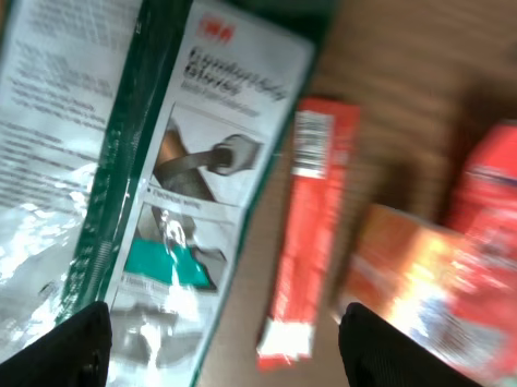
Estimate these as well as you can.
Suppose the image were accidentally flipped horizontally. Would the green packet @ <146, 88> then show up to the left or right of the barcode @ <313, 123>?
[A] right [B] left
A
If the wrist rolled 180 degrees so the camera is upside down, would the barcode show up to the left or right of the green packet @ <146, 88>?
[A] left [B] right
A
